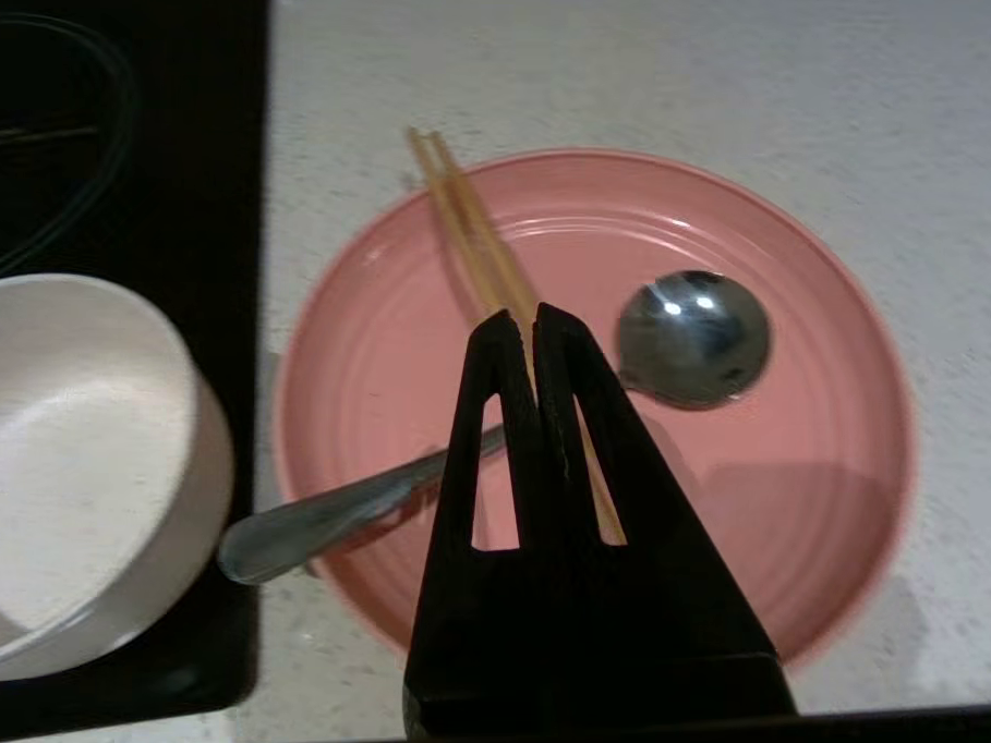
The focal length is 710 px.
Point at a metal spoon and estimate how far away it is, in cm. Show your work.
Position in the image: (693, 339)
Opposite edges: (618, 339), (772, 339)
Size in the image = 772 - 618 = 154 px
Real size ~ 5.2 cm
Depth = focal length * real size / size in the image = 710 * 5.2 / 154 = 24.0 cm
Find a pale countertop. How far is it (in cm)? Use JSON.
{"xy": [927, 134], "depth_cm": 31.2}
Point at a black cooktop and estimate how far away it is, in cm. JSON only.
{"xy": [1, 134], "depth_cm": 34.1}
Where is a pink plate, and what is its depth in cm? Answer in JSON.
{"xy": [764, 514], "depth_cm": 21.9}
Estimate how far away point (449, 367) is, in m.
0.257
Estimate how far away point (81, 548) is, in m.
0.232
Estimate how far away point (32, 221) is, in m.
0.312
